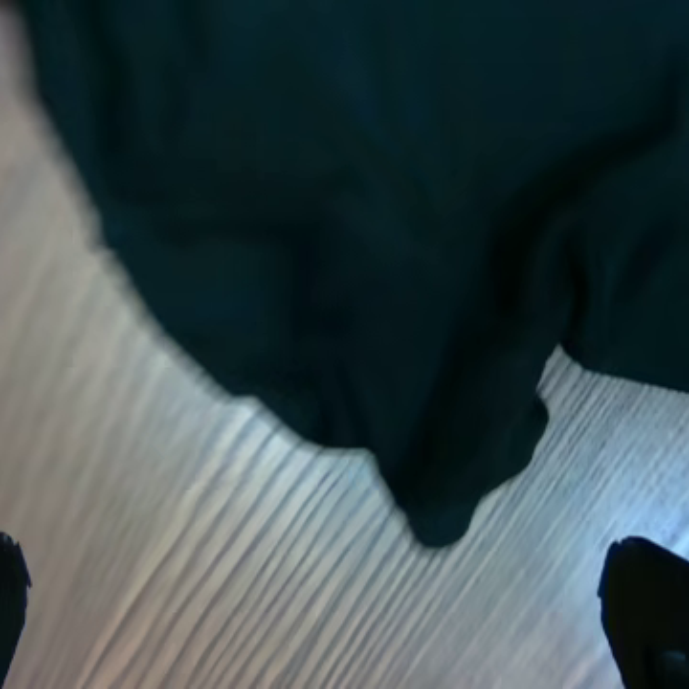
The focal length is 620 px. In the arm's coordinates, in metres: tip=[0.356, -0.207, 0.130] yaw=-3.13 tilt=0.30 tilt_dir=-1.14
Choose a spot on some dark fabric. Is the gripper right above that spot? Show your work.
Dark fabric: at (422, 188)
Where the gripper would land: (361, 380)
Gap right in the image ≈ 0.020 m
Gap up in the image ≈ 0.069 m
Image right, in the arm's axes = (cos(yaw), sin(yaw)) = (cos(-3.13), sin(-3.13)) = (-1.000, -0.012)
Image up, in the arm's axes = (-sin(yaw), cos(yaw)) = (0.012, -1.000)
Move = gap right * image right + gap up * image up = 0.020 * (-1.000, -0.012) + 0.069 * (0.012, -1.000) = (-0.019, -0.069) m
Target = tip + move = (0.356, -0.207) + (-0.019, -0.069) = (0.337, -0.276) m
Distance to move = sqrt((-0.019)^2 + (-0.069)^2) = 0.072 m
Lined up (within 0.02 m)? 0.072 >= 0.02, so no
